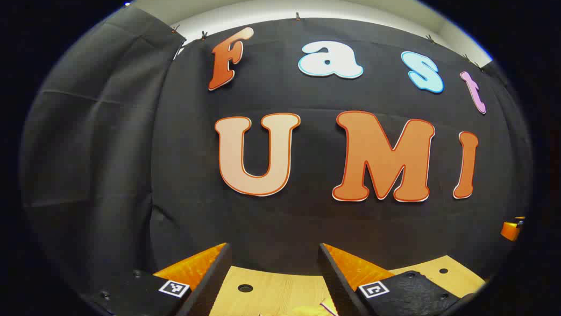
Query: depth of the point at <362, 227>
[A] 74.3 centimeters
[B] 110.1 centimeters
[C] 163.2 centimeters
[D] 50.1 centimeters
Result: [D]
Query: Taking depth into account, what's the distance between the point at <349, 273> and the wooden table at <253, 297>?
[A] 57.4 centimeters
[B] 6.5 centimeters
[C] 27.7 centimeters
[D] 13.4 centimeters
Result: [A]
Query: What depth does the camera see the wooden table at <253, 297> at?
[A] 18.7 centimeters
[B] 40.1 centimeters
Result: [B]
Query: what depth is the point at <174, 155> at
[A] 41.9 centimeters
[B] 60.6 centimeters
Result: [B]
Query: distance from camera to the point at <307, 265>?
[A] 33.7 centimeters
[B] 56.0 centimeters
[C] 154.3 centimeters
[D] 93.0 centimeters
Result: [B]
